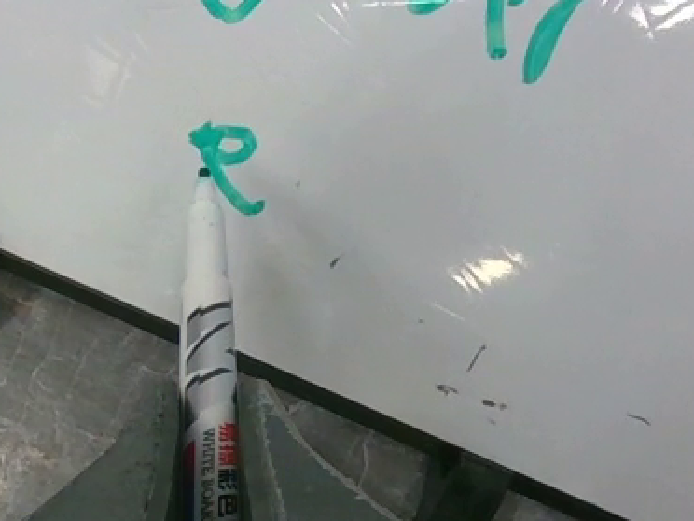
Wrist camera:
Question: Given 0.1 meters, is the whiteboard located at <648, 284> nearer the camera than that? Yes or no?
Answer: no

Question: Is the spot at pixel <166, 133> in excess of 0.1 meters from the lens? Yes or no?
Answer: yes

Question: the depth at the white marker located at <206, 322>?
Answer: 0.144 meters

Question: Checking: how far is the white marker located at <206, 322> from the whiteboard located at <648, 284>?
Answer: 0.102 meters

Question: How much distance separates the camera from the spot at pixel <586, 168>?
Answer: 0.183 meters

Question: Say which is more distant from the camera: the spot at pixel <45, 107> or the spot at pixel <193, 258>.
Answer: the spot at pixel <45, 107>

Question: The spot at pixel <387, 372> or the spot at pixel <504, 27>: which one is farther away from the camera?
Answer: the spot at pixel <387, 372>

